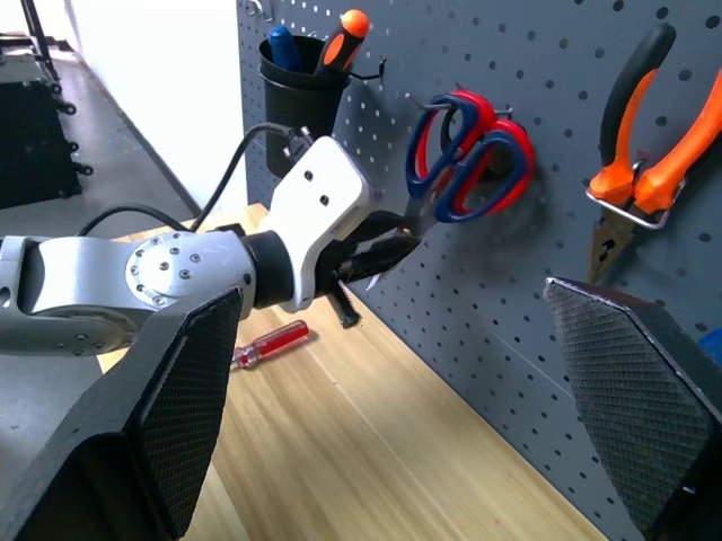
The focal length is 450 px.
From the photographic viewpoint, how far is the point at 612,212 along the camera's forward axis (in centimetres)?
25.0

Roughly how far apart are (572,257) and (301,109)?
24.7 cm

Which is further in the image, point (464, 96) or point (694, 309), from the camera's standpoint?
point (464, 96)

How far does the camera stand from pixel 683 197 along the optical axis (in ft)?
0.775

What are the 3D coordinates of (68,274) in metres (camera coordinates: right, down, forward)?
(-0.148, 0.003, 0.227)

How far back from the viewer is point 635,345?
0.072 m

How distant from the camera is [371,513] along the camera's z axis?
0.365 meters

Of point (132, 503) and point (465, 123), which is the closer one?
point (132, 503)

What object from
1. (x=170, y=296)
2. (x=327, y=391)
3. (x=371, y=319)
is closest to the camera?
(x=170, y=296)

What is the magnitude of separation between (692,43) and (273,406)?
413 millimetres

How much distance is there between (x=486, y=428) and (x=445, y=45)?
0.343 metres

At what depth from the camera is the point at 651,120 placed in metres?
0.238

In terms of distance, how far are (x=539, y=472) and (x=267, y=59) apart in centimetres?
43.7

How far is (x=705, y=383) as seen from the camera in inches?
2.44

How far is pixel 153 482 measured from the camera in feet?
0.206

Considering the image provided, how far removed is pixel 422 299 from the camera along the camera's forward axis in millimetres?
463

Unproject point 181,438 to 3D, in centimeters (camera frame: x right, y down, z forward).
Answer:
(-2.8, 2.7, 7.0)
